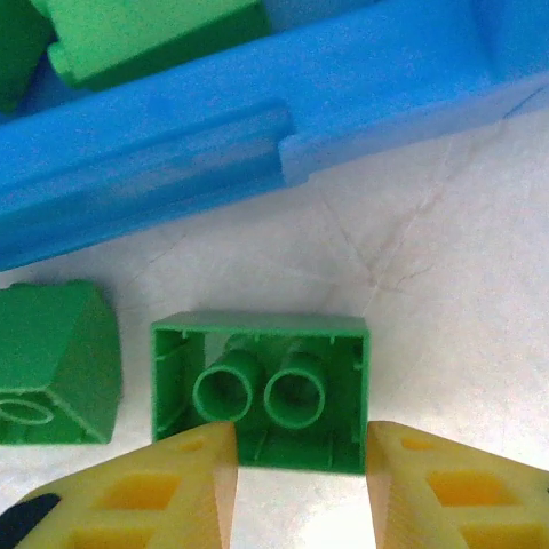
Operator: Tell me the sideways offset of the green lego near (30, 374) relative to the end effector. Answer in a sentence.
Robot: In the left-right direction, the green lego near (30, 374) is displaced from the claw by 5.7 cm left.
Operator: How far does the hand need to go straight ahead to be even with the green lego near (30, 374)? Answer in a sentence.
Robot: The fingertips would draw even with the green lego near (30, 374) after a forward move of 0.8 cm.
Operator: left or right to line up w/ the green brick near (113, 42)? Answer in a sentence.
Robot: Compared with the jaws, the green brick near (113, 42) is off to the left.
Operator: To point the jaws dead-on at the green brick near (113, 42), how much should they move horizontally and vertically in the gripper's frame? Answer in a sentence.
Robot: It's 3.4 cm left and 7.5 cm up in the gripper's frame.
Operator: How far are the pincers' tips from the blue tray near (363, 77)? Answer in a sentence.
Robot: The straight-line distance between the gripper tips and the blue tray near (363, 77) is 7.1 cm.
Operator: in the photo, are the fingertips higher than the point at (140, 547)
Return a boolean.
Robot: True.
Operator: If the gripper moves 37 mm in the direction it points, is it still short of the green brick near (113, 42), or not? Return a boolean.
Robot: false
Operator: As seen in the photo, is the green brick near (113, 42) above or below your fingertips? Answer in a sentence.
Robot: The green brick near (113, 42) appears above the fingertips in the photo.
